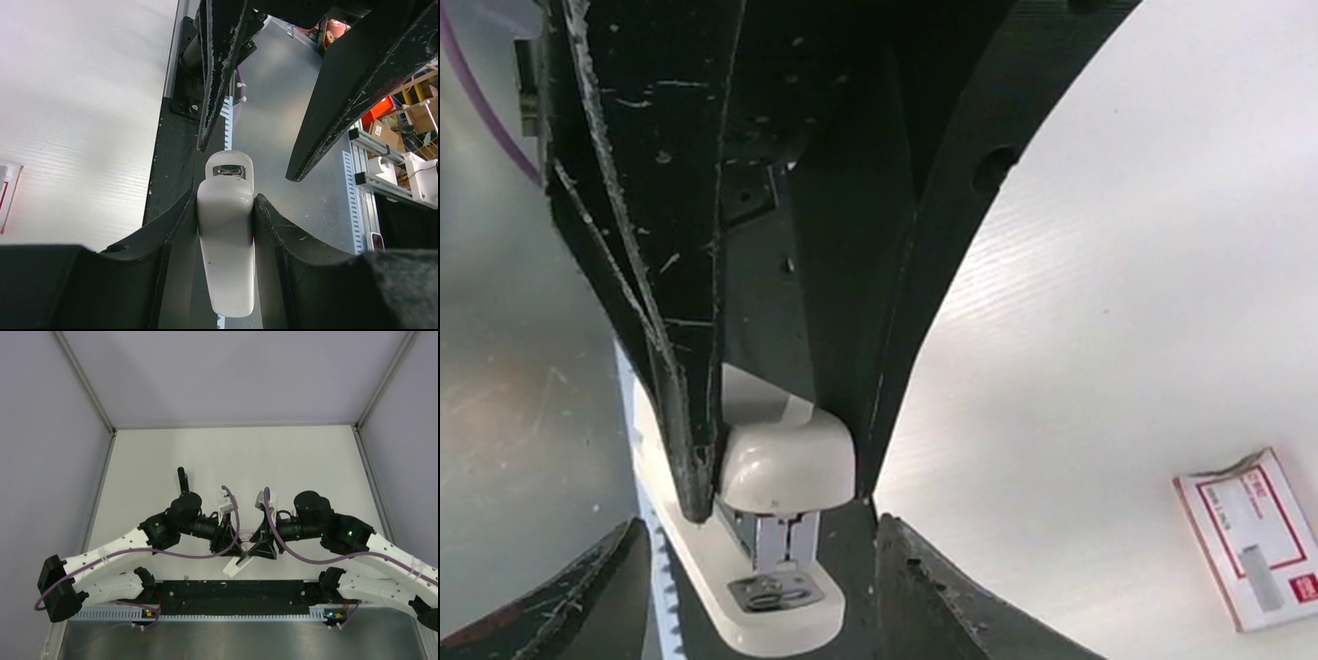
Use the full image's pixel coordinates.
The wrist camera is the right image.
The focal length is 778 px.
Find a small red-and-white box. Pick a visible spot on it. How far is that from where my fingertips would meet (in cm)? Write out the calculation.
Where the fingertips would meet: pixel (762, 535), depth ≈ 14.9 cm
Small red-and-white box: pixel (1261, 541), depth ≈ 31.4 cm
Forward = object depth − fingertip depth = 31.4 − 14.9 = 16.5 cm
Right of the fingertips ≈ 20.0 cm
Down from the fingertips ≈ 2.5 cm
Straight-line distance = √(forward² + right² + down²) = √(16.5² + 20.0² + 2.5²) = 26.0 cm
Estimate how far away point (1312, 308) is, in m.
0.34
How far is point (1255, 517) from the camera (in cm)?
31.7
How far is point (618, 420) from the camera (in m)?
0.46
